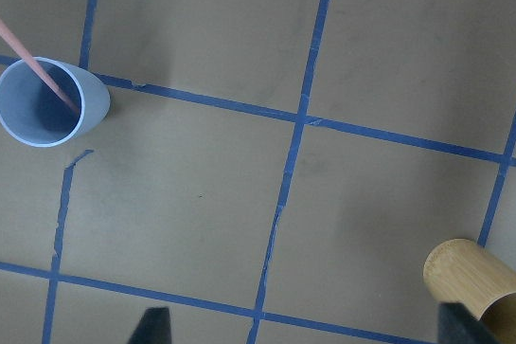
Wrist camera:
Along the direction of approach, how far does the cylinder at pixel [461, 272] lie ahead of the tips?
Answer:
Still 0.276m.
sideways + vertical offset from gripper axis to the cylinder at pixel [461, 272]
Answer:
It's 0.182m right and 0.092m down in the gripper's frame.
